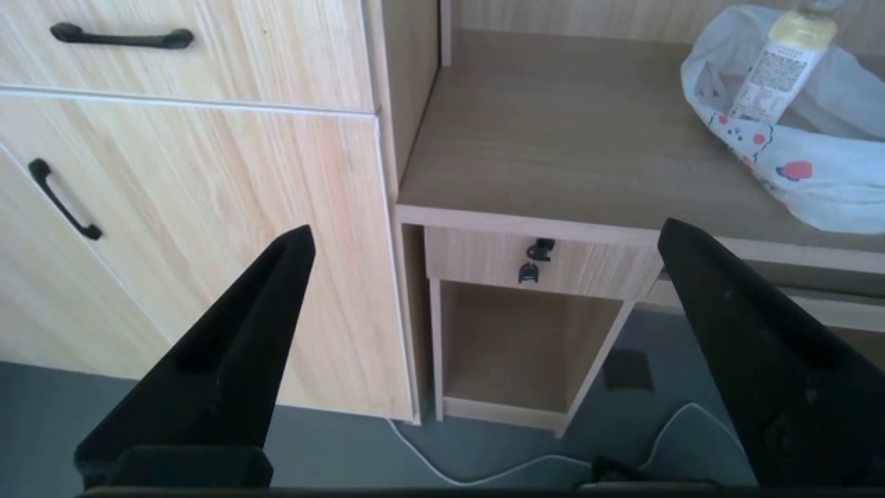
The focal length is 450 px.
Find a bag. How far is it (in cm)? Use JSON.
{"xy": [812, 157], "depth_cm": 44.4}
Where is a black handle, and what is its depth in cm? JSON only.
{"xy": [38, 166], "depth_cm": 49.6}
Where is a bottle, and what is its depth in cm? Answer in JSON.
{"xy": [804, 29], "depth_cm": 48.1}
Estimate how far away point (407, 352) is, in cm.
73.5
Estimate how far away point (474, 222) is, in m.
0.495
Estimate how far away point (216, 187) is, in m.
0.503
